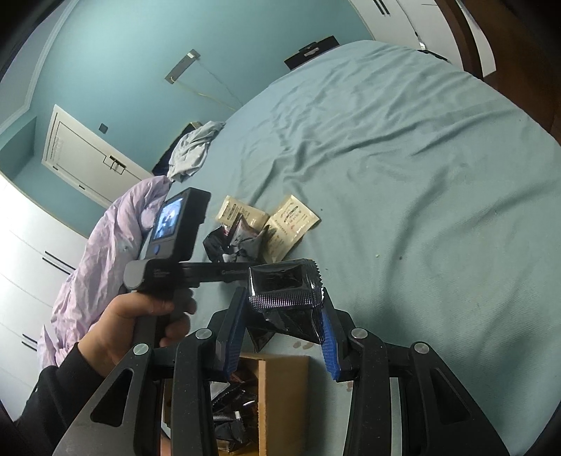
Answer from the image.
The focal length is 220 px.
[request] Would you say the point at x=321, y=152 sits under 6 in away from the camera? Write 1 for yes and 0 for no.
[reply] 0
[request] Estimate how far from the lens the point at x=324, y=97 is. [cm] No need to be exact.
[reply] about 42 cm
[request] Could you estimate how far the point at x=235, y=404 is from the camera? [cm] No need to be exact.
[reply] about 18 cm
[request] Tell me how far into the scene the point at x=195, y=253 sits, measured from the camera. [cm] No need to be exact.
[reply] about 43 cm
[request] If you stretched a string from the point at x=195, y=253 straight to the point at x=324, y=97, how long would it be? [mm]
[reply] about 456 mm
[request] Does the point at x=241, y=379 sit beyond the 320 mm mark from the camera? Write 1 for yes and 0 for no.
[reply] 0
